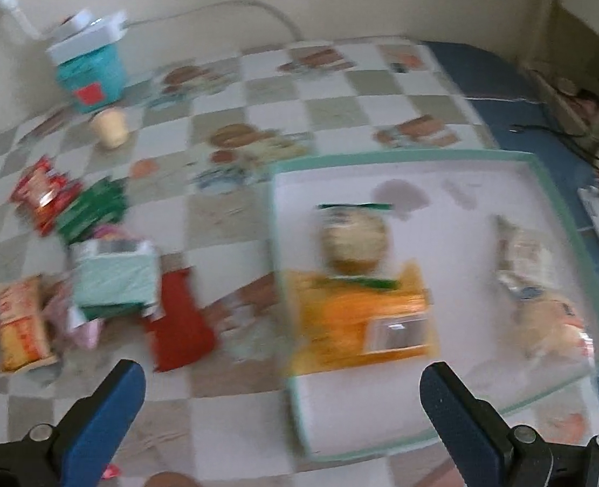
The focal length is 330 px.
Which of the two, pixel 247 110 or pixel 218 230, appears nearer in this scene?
pixel 218 230

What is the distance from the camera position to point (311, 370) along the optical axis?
186 mm

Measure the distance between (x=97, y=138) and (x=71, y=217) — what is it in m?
0.15

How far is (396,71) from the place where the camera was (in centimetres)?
40.5

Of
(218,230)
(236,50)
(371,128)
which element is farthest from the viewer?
(236,50)

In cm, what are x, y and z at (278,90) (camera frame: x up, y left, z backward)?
(18.9, 2.4, -38.0)

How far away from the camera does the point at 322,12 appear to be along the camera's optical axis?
415 millimetres

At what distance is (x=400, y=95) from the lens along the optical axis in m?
0.38

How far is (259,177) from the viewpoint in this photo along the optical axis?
309 millimetres

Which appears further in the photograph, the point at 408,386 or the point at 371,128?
the point at 371,128

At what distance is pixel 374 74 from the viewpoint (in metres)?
0.40

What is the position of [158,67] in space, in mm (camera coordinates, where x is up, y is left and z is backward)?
(280, 213, -431)

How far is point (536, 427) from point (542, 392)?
1.19 inches

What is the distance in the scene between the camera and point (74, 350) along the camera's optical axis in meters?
0.23

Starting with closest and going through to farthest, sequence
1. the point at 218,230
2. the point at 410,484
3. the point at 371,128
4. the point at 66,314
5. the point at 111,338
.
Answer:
the point at 410,484
the point at 66,314
the point at 111,338
the point at 218,230
the point at 371,128

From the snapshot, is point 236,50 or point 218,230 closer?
point 218,230

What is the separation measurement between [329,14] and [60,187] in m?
0.44

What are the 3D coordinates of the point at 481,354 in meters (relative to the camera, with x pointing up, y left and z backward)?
(-0.084, -0.144, -0.221)

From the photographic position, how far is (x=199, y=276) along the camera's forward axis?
0.26 meters

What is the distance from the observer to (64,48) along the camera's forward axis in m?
0.30

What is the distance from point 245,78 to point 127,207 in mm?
232

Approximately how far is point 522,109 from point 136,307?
54.0cm

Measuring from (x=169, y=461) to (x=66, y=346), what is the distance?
0.446 ft
